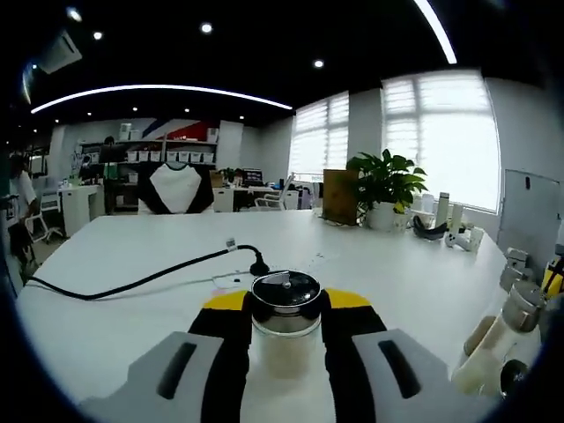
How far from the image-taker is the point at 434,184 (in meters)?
1.703

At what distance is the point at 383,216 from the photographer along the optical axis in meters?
0.720

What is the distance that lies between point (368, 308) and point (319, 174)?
3487 mm

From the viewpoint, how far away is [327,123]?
10.543 ft

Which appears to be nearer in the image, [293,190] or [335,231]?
[335,231]

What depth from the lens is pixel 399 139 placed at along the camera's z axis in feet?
6.738

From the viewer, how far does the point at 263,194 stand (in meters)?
3.023

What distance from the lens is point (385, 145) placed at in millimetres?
2250

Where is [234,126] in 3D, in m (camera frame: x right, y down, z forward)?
(-1.491, -2.323, 4.683)

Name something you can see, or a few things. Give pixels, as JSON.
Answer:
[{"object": "white counter", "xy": [131, 322]}]

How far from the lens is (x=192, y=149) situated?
4.106 metres

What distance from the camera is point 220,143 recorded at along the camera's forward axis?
177.15 inches

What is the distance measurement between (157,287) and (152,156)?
4762mm

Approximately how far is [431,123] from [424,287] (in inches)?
93.49

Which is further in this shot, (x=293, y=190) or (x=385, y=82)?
(x=293, y=190)

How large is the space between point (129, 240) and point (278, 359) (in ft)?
1.665

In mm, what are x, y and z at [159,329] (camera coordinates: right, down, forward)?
(-154, 143, 146)

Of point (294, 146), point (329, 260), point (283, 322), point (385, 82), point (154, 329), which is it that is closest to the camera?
point (283, 322)
